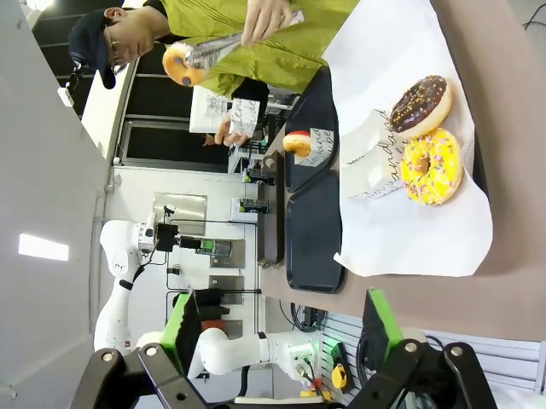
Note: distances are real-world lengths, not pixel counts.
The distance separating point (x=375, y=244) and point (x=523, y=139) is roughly twenty-six centimetres.
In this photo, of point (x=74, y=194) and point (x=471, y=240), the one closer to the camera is point (x=471, y=240).
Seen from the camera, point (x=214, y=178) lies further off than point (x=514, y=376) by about four hundred one centimetres.
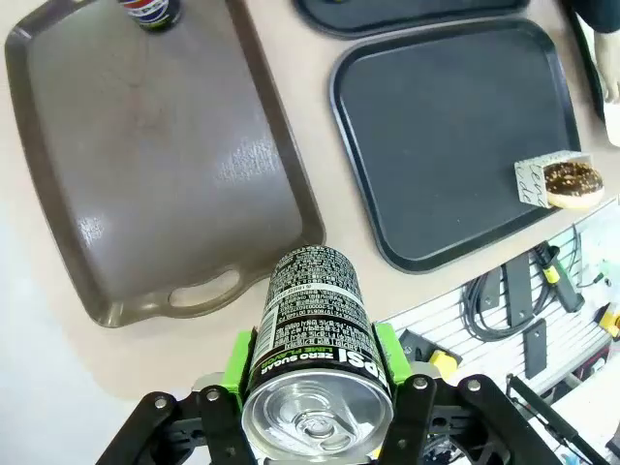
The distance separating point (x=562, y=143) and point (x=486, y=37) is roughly nineteen centimetres.
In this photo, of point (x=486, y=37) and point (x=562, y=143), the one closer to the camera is point (x=486, y=37).
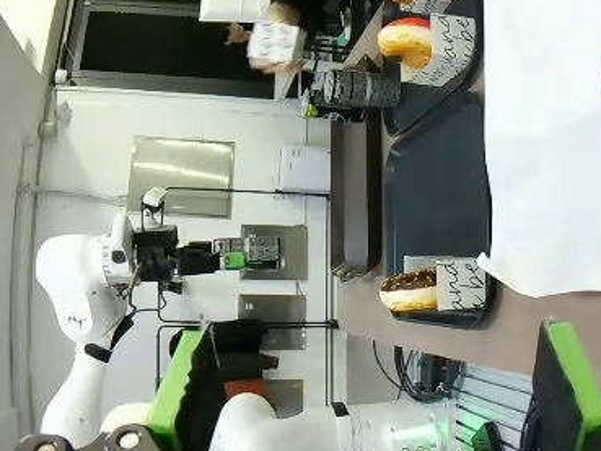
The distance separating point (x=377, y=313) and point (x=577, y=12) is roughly sixty-nine centimetres.
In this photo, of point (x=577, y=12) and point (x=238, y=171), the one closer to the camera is point (x=577, y=12).
